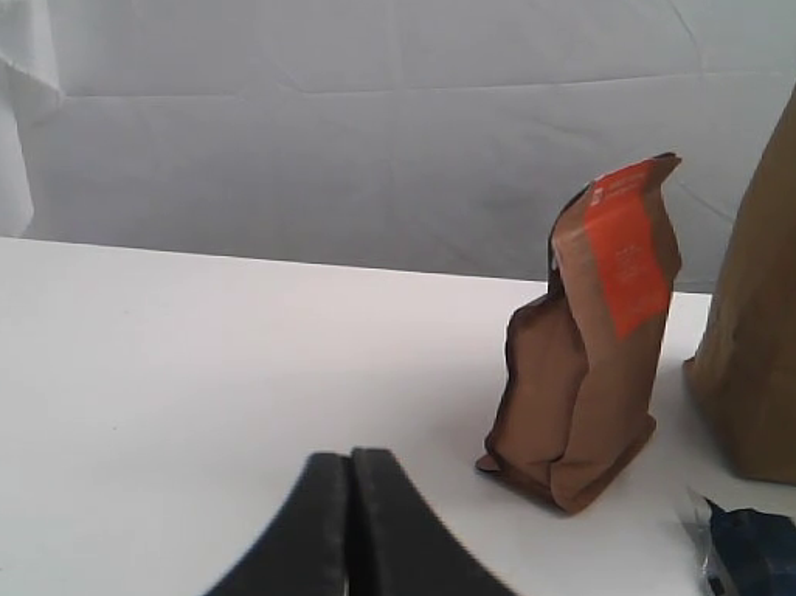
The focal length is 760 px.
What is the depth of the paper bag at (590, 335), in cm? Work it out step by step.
Actual size ≈ 17.2 cm
Opposite edges: (554, 500), (627, 168)
Apparent size = √((627 - 554)² + (500 - 168)²) = 340 px
Depth = focal length · actual size / apparent size = 760 · 17.2 / 340 = 38.4 cm
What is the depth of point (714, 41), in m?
0.74
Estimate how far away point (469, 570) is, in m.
0.08
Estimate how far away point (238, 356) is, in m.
0.54
